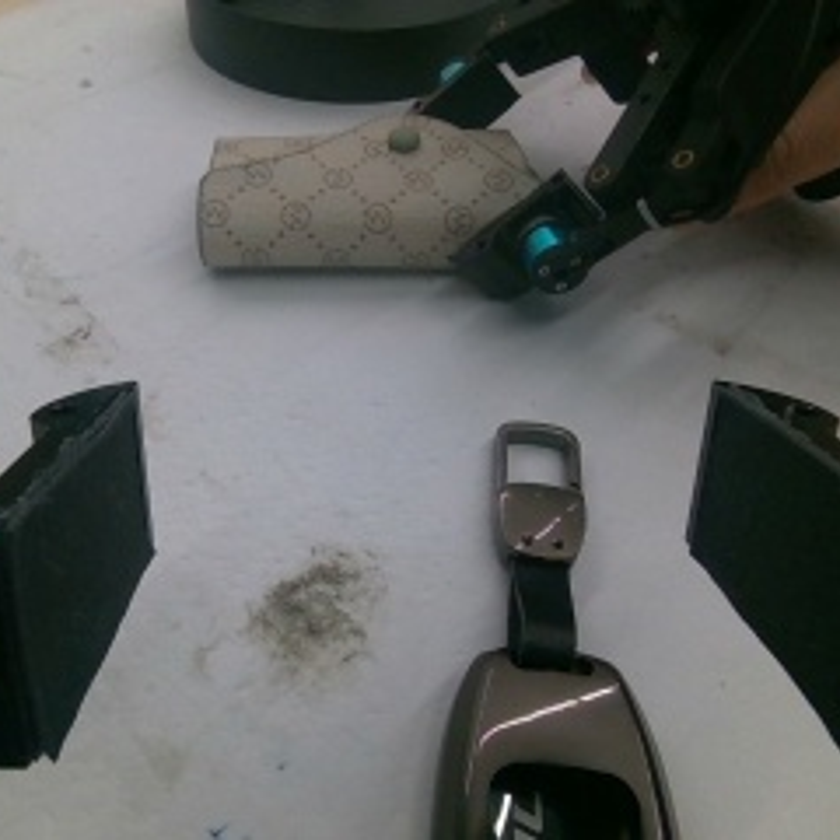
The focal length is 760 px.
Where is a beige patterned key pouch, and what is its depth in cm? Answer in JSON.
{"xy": [372, 197], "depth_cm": 22.9}
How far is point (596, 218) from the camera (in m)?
0.205
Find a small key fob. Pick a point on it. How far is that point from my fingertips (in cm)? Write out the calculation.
Where the fingertips would meet: at (418, 470), depth ≈ 11.4 cm
Small key fob: at (551, 768), depth ≈ 13.2 cm
Forward = object depth - fingertip depth = 13.2 - 11.4 = 1.8 cm
Right of the fingertips ≈ 2.5 cm
Down from the fingertips ≈ 5.3 cm
Straight-line distance = √(forward² + right² + down²) = √(1.8² + 2.5² + 5.3²) = 6.1 cm
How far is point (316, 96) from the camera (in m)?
0.314
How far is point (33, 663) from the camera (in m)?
0.073
